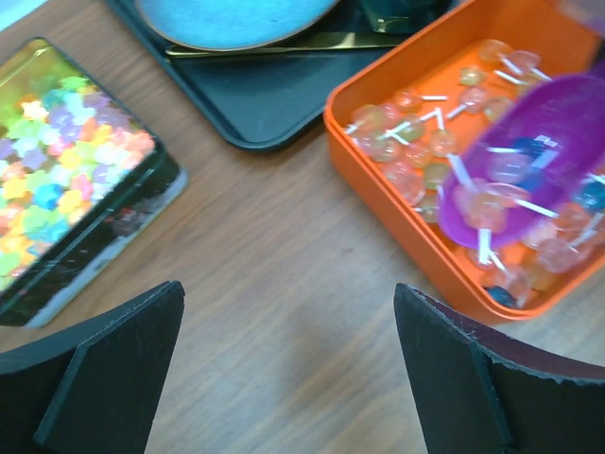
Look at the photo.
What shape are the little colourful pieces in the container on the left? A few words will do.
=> Small stars or flowers
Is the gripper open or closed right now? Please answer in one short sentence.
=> The gripper is open.
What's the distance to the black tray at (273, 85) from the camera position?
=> about 32.2 centimetres
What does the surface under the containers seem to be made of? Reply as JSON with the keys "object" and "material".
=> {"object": "surface", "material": "wood or wood-look laminate"}
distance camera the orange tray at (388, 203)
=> about 23.4 centimetres
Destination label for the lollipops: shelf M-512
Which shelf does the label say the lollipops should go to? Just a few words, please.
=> Shelf M-512
